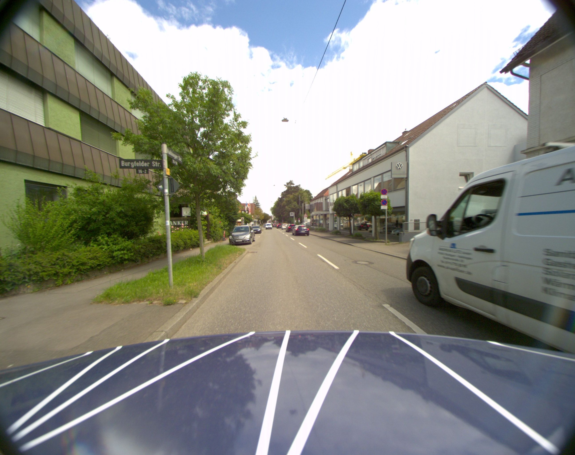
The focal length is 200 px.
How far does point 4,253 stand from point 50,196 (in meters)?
3.59

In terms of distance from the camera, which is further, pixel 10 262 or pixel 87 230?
pixel 87 230

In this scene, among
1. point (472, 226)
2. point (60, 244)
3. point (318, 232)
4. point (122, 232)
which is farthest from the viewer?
point (318, 232)

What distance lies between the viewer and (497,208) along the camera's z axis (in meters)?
2.41

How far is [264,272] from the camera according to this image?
6.99 m

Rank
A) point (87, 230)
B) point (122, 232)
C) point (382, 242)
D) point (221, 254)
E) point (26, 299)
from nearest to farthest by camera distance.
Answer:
point (26, 299), point (87, 230), point (122, 232), point (221, 254), point (382, 242)

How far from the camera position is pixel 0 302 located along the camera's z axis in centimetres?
418

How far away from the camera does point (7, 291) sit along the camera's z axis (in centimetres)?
422

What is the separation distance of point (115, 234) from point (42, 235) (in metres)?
2.00

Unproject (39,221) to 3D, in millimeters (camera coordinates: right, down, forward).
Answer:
(-6075, -205, 4930)

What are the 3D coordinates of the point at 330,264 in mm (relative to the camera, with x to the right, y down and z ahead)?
(1627, 1361, 7921)

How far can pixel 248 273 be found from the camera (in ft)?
22.8

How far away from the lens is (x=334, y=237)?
2061 centimetres

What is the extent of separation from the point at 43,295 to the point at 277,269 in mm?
6018

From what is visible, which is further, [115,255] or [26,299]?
[115,255]

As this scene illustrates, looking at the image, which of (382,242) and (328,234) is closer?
(382,242)

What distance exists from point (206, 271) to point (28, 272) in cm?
383

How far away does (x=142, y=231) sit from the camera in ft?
28.1

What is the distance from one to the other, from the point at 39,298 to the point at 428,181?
20.3 meters

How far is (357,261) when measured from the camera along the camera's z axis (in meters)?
8.60

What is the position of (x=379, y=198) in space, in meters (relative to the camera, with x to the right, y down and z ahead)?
(6.45, -2.23, 14.37)

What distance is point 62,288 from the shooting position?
16.8ft

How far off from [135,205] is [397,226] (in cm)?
2204
